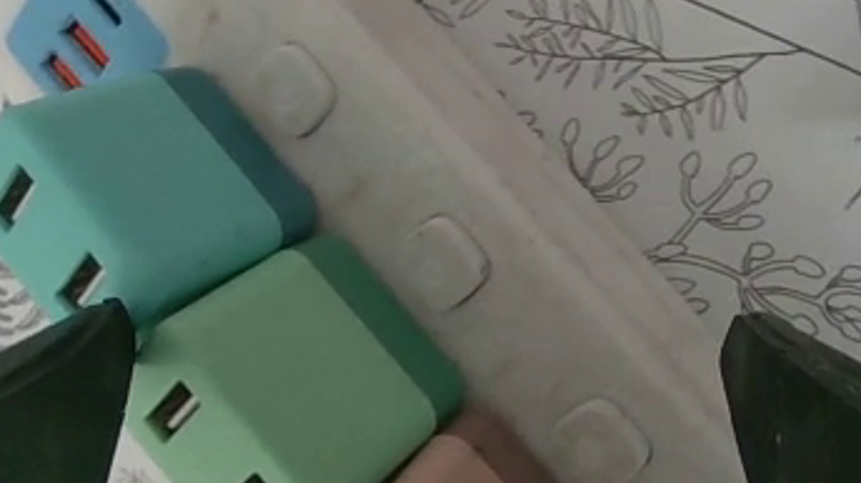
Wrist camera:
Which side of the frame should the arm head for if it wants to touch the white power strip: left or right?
right
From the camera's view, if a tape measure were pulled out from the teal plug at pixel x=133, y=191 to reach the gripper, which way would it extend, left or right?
right
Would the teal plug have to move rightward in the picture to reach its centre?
yes
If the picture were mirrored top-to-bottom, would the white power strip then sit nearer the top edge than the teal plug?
yes
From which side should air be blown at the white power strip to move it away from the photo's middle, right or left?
left
